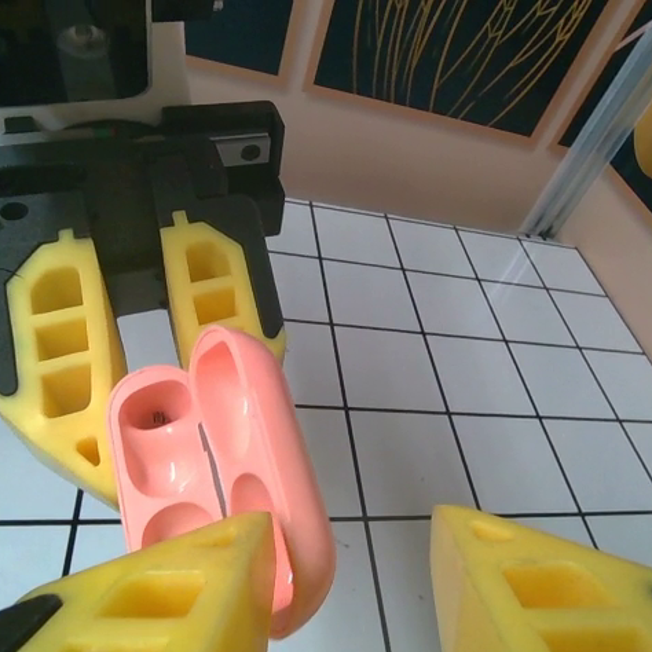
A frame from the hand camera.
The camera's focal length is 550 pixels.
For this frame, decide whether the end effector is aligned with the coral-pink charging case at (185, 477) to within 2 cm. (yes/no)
no
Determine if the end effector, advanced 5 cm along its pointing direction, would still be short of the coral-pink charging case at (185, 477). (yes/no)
no
